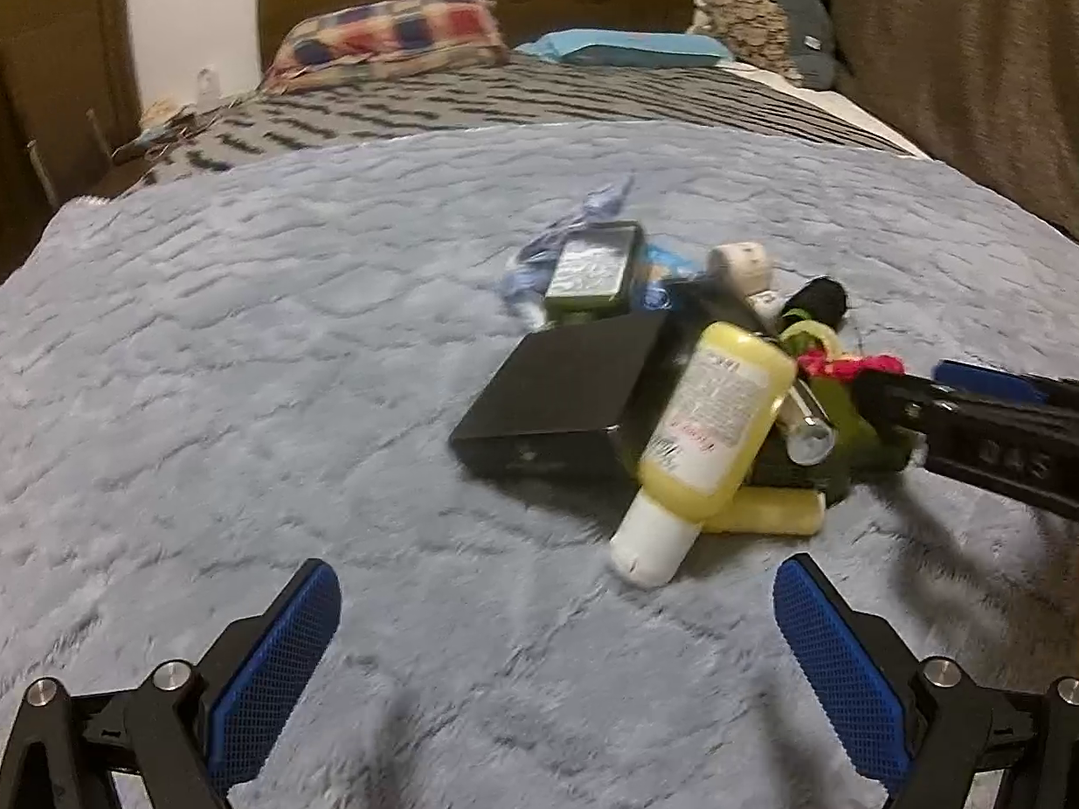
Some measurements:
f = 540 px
Estimate the width of the cream-yellow tube at (727, 397): is it above 6cm? (yes/no)

No

Should the cream-yellow tube at (727, 397) be slid right or left to be centred horizontally, assuming the camera doesn't move?

Left

